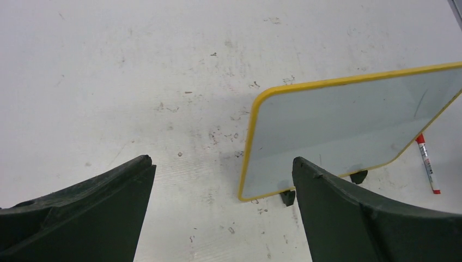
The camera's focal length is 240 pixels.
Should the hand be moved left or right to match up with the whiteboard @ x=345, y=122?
right
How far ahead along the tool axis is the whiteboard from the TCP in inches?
4.3 inches
